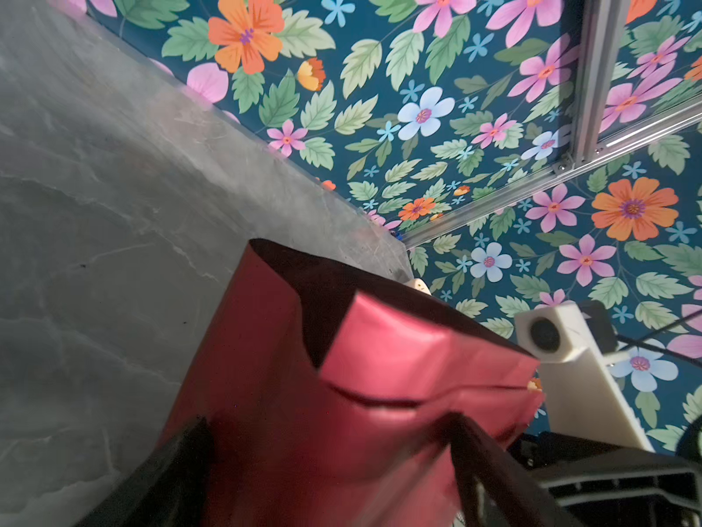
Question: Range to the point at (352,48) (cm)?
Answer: 34.7

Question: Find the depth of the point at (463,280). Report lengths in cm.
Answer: 75.2

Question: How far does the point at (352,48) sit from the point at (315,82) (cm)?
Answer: 5.6

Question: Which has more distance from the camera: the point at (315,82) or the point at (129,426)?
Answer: point at (315,82)

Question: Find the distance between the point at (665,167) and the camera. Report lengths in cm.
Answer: 59.9

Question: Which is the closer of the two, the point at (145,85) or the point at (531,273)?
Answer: point at (145,85)

